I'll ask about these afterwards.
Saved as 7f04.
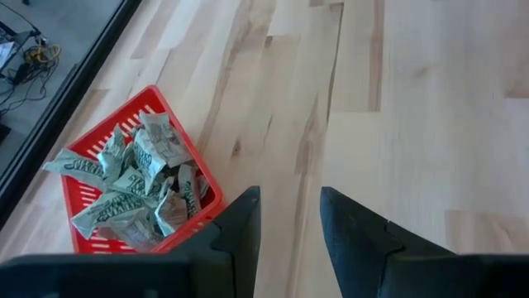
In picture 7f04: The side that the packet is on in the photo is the left.
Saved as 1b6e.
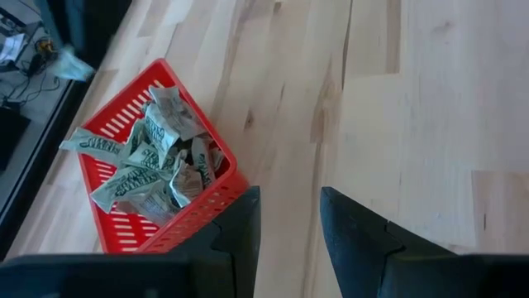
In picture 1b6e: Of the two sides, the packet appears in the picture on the left.
